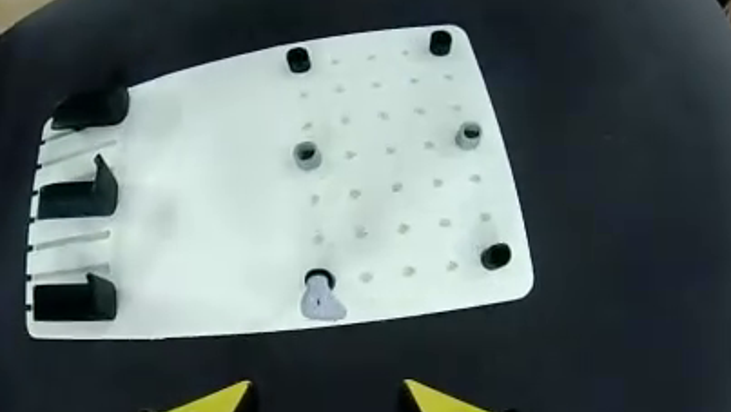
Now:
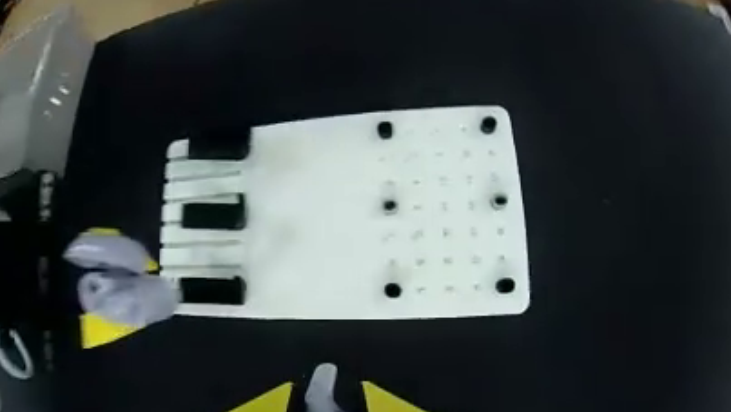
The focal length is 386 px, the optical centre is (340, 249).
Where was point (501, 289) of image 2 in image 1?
[489, 263]
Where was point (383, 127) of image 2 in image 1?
[296, 59]
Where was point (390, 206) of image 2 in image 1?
[311, 156]
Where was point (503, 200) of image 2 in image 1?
[474, 133]
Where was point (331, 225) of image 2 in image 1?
[227, 194]
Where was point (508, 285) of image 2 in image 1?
[500, 256]
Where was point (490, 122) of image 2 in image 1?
[443, 38]
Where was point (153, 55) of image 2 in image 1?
[46, 34]
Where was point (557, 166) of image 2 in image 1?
[539, 94]
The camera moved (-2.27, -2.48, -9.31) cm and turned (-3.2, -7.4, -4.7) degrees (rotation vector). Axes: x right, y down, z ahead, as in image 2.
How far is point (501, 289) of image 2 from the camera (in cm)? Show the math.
Match in image 1: (489, 263)
Lens distortion: too large to triangulate
Estimated depth ≈ 24.7 cm
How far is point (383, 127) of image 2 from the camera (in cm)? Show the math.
Match in image 1: (296, 59)
Lens distortion: too large to triangulate
Estimated depth ≈ 27.4 cm
